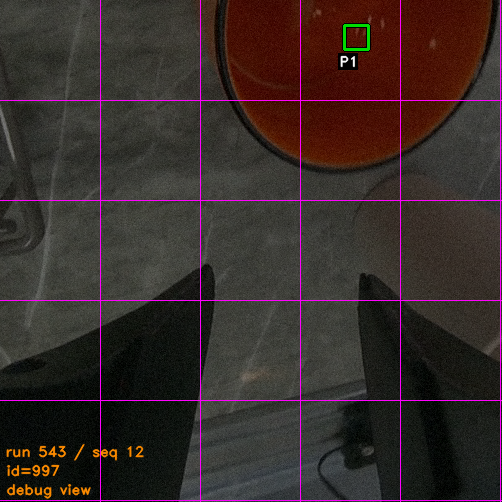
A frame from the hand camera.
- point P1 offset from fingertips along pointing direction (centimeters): 12
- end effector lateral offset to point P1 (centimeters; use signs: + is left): -3
